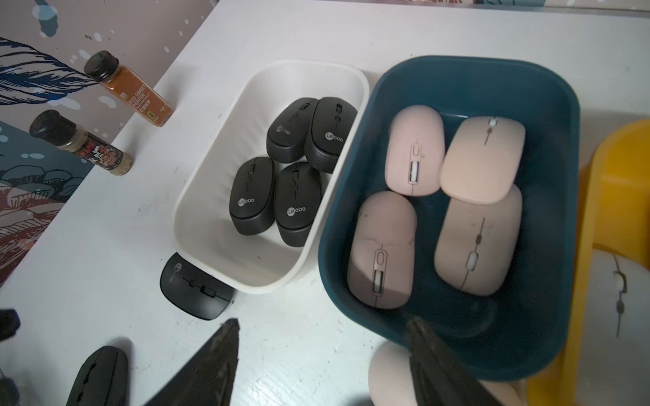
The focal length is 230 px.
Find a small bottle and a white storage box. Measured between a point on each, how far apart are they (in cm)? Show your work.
Small bottle: pixel (102, 68), depth: about 31.5 cm
White storage box: pixel (254, 263), depth: about 26.8 cm
Difference in the image plane: about 32.9 cm
Depth difference = 31.5 - 26.8 = 4.7 cm
Straight-line distance = sqrt(difference in the image plane^2 + depth difference^2) = sqrt(32.9^2 + 4.7^2) = 33.2 cm
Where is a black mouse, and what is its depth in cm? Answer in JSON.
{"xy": [335, 113], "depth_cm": 26.9}
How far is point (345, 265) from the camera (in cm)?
22.8
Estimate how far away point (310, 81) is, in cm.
29.4
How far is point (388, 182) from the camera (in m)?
0.241
